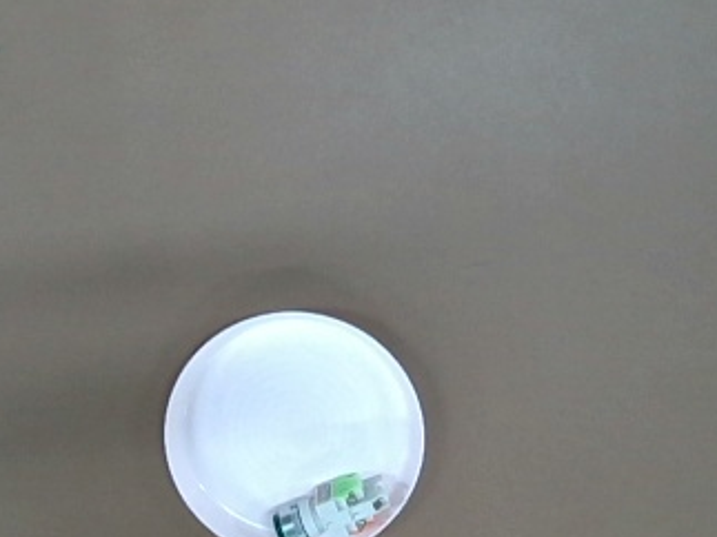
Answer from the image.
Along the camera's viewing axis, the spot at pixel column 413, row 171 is sixty centimetres out.
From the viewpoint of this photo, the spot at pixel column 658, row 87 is fifty-nine centimetres away.
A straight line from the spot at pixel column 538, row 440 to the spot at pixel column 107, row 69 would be forty centimetres long.
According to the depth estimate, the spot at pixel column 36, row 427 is sixty-two centimetres from the camera.
